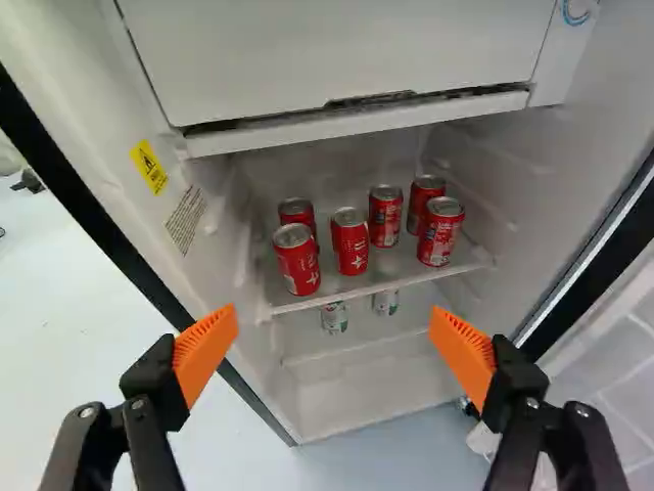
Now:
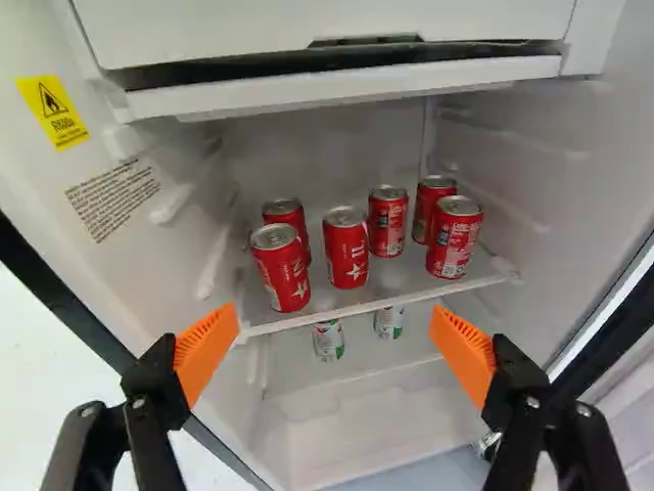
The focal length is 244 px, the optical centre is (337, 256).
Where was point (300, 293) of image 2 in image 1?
[313, 280]
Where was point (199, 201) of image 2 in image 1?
[228, 208]
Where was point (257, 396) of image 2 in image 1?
[276, 362]
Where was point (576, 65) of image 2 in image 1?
[541, 99]
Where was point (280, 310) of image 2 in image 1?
[297, 294]
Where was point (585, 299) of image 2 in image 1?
[542, 284]
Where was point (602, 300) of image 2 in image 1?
[555, 285]
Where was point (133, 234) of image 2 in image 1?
[198, 246]
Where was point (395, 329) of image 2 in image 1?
[391, 307]
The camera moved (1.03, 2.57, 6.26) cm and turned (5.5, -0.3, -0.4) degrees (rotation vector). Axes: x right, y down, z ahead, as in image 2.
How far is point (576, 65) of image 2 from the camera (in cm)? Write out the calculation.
In image 1: (541, 99)
Lens distortion: too large to triangulate
Depth ≈ 20.0 cm
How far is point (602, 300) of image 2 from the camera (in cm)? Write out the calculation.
In image 1: (555, 285)
Lens distortion: too large to triangulate
Depth ≈ 25.7 cm
